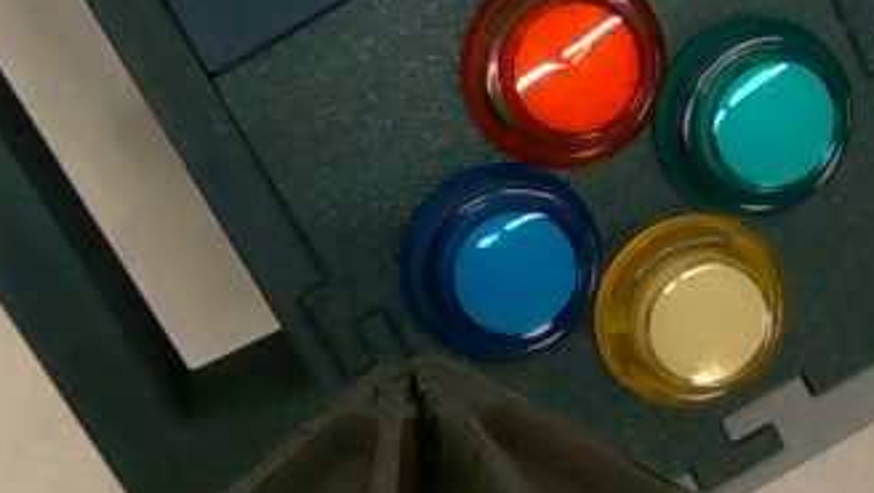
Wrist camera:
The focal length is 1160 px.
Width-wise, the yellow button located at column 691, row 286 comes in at 30 mm.
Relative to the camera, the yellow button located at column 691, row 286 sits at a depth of 188 mm.
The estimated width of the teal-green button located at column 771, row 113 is 22 mm.
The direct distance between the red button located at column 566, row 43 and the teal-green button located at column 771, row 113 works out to 35 mm.
